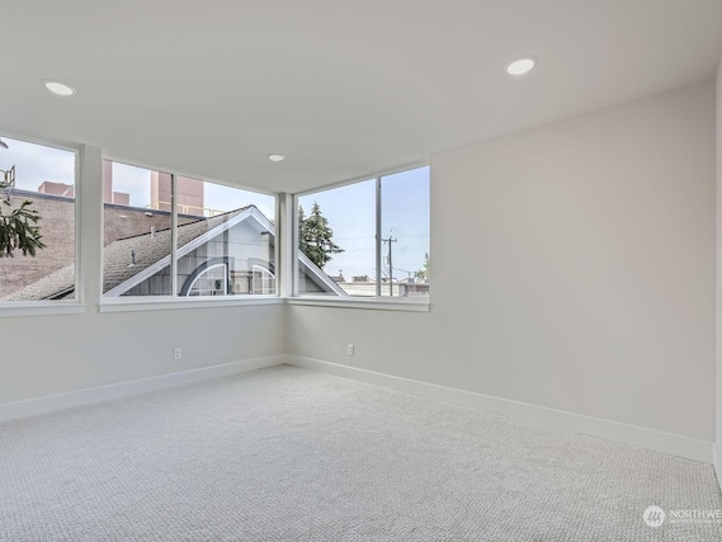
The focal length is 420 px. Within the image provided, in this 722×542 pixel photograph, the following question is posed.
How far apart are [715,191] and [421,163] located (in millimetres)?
2289

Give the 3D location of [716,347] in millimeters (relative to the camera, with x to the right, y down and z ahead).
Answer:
(2099, 451, 2560)

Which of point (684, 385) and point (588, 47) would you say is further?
point (684, 385)

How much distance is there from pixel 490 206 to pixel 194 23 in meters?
2.57

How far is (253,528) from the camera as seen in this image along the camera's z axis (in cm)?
183

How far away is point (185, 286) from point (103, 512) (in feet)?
9.55

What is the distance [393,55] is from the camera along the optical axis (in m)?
2.26

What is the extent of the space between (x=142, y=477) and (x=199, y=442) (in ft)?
1.70

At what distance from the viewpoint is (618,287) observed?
292 cm

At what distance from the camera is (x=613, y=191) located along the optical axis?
294cm

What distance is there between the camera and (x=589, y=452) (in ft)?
8.94

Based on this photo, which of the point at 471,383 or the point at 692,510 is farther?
the point at 471,383

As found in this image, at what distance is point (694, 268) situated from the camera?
2639mm

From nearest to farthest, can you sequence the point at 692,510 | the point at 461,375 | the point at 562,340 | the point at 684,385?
1. the point at 692,510
2. the point at 684,385
3. the point at 562,340
4. the point at 461,375

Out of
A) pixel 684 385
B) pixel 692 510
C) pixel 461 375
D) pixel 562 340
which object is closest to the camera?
pixel 692 510

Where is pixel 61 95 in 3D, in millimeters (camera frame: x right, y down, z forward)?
(-1977, -1155, 2669)

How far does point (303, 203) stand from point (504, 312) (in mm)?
3079

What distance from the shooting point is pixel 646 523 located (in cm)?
194

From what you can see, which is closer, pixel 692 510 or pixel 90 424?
pixel 692 510

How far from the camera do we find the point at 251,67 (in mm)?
2351

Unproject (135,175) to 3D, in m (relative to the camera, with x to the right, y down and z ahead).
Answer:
(-2.30, -0.97, 4.15)

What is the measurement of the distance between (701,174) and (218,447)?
3.45 metres

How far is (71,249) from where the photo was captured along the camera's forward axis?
11.9 ft
